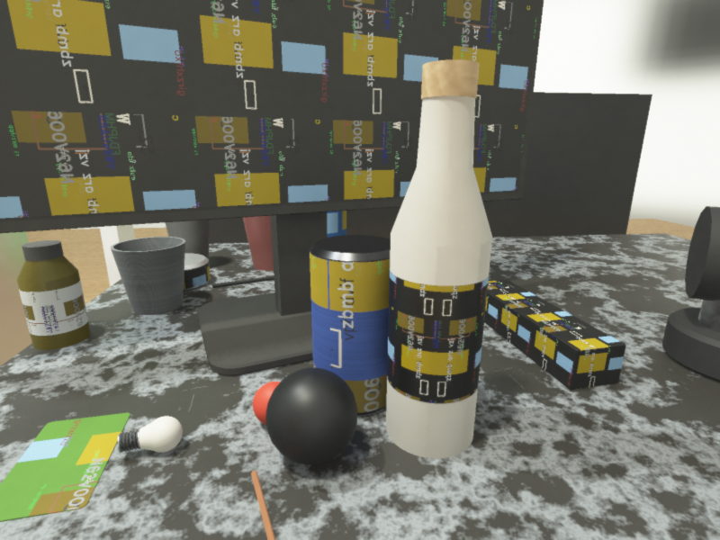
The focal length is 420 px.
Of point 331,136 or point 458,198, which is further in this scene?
point 331,136

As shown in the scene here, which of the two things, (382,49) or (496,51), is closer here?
(382,49)

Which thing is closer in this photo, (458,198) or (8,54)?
(458,198)

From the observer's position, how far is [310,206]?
1.406 feet

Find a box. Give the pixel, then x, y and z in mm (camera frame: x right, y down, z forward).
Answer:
[553,337], at (163, 57, 353)

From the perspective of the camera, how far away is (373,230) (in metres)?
0.993

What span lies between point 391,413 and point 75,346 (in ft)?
1.075

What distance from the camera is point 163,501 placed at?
232 millimetres

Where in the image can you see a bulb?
[153, 436]

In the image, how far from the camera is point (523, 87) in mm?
502

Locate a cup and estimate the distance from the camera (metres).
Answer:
[152, 273], 0.465 metres

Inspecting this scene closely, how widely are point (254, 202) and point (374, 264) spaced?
0.183m

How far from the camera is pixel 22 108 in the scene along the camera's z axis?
12.34 inches

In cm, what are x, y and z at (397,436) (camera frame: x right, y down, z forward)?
(2.4, 10.8, 27.4)

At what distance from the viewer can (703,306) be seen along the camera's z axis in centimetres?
38.2

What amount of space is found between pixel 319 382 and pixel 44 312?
1.010 ft

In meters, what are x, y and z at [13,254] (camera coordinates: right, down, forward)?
(-0.627, -0.028, 0.758)

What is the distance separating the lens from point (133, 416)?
30.5 cm

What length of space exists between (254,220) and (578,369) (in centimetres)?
46.6

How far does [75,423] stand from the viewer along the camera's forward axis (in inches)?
11.62

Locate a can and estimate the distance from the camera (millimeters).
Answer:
(352,313), 279 millimeters
